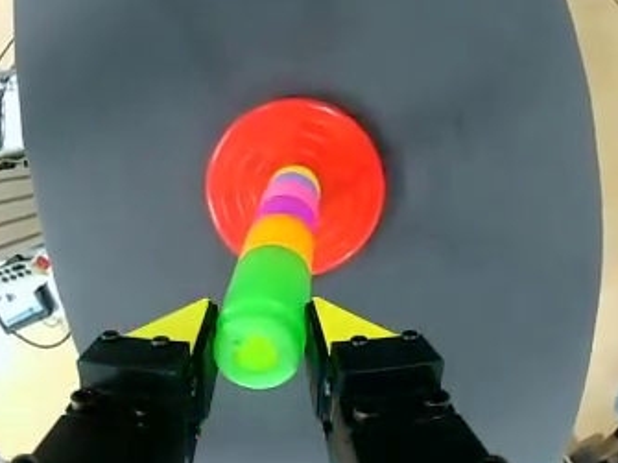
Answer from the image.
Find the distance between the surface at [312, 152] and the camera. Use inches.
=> roughly 13.7 inches
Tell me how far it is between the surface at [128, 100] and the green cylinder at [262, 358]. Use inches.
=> roughly 14.4 inches
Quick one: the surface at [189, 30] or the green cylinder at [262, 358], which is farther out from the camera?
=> the surface at [189, 30]
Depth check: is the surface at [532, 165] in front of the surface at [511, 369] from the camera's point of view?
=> yes
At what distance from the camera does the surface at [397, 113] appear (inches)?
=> roughly 14.3 inches
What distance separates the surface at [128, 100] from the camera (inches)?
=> roughly 14.2 inches
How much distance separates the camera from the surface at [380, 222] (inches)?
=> roughly 15.3 inches
